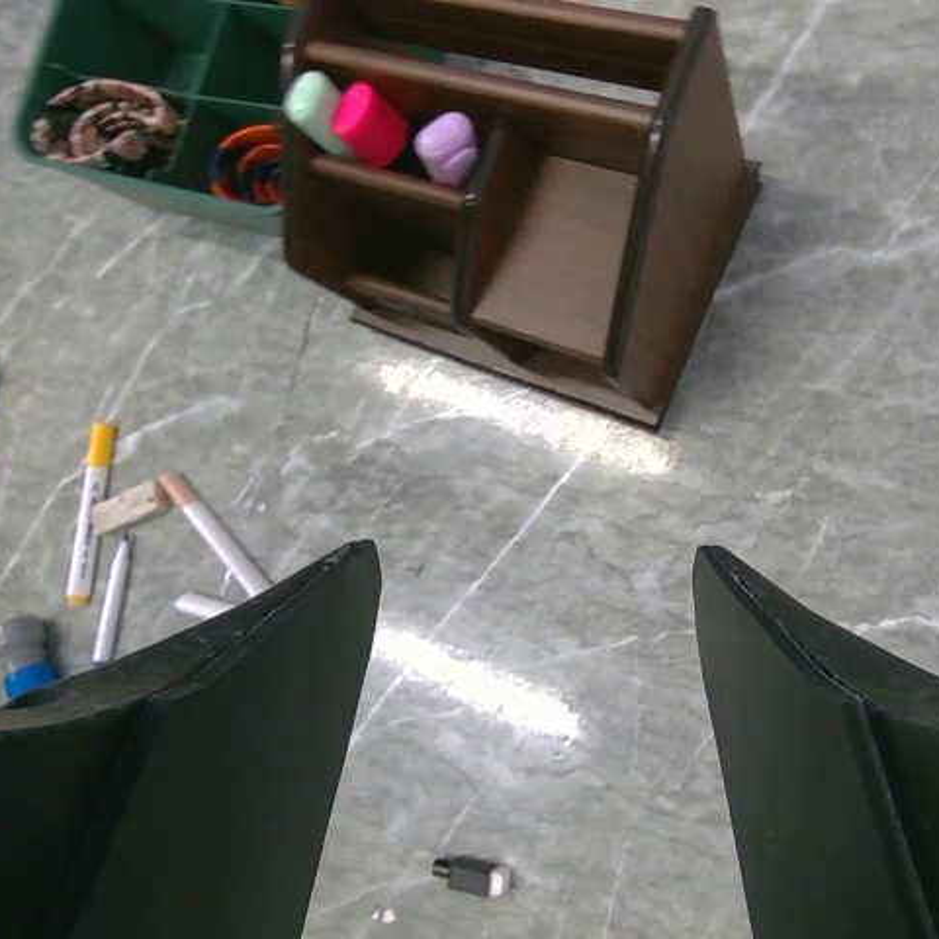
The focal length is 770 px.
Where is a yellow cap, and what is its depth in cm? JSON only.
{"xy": [102, 431], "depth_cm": 52.0}
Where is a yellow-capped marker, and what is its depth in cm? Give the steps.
Position in the image: (81, 581)
Opposite edges: (76, 605), (104, 424)
Apparent size = √((104 − 76)² + (605 − 424)²) = 183 px
Physical size ≈ 12.3 cm
Distance = focal length × physical size / apparent size = 770 × 12.3 / 183 = 51.8 cm
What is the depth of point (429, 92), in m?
0.33
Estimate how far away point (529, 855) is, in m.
0.40
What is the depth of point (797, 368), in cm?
38.4
